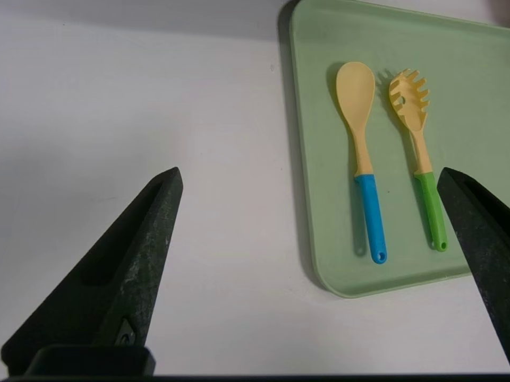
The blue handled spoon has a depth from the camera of 31.1 cm.
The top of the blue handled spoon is 2.1 cm above the table.
